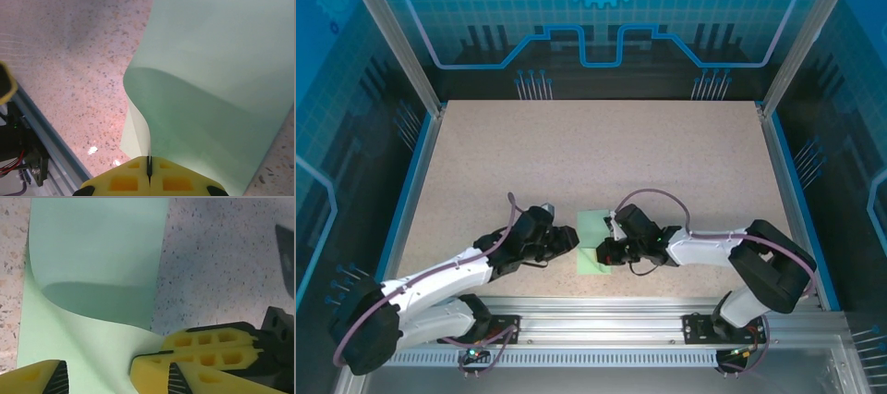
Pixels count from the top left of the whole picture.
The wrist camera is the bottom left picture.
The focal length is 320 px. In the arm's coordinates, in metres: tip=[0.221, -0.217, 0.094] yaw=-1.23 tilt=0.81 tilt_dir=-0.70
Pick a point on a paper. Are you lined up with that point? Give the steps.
Paper: at (98, 203)
Spot straight below the gripper: (5, 316)
Error right in the picture ≈ 0.058 m
Error up in the picture ≈ 0.058 m
Picture right, in the arm's axes = (cos(yaw), sin(yaw)) = (cos(-1.23), sin(-1.23)) = (0.334, -0.942)
Picture up, in the arm's axes = (-sin(yaw), cos(yaw)) = (0.942, 0.334)
Move = error right · picture right + error up · picture up = 0.058 · (0.334, -0.942) + 0.058 · (0.942, 0.334) = (0.074, -0.035) m
New position = tip + move = (0.221, -0.217) + (0.074, -0.035) = (0.295, -0.252) m
Distance to move = √(0.074² + (-0.035)²) = 0.082 m
Lined up (within 0.02 m)? 0.082 ≥ 0.02, so no
